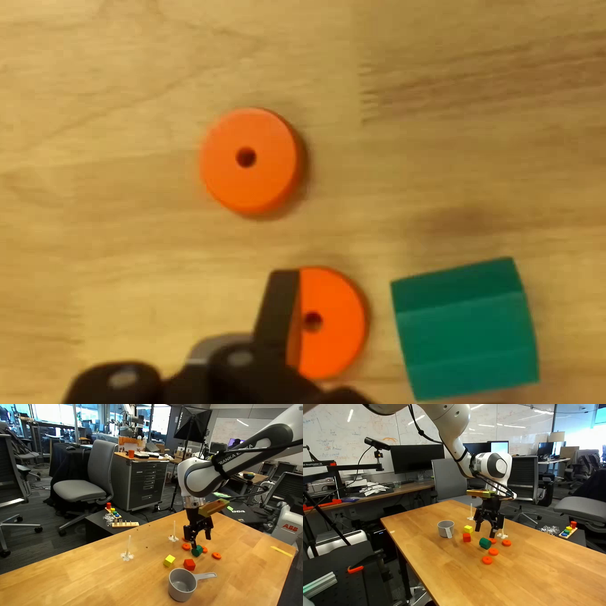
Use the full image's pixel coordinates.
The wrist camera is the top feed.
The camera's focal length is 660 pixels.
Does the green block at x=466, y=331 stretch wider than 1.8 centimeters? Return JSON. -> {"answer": true}
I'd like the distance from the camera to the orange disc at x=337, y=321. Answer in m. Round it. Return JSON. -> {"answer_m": 0.22}
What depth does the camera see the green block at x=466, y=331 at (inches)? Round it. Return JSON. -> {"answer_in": 7}
